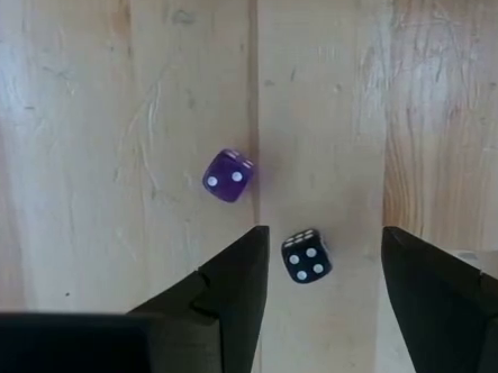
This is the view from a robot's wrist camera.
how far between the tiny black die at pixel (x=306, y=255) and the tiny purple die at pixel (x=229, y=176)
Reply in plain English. I'd say 1.5 inches.
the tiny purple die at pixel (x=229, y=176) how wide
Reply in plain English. About 0.5 inches.
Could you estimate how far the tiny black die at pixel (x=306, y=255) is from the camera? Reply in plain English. Roughly 4.9 inches from the viewpoint.
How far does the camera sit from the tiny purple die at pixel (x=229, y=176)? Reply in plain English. I'd estimate 4.6 inches.
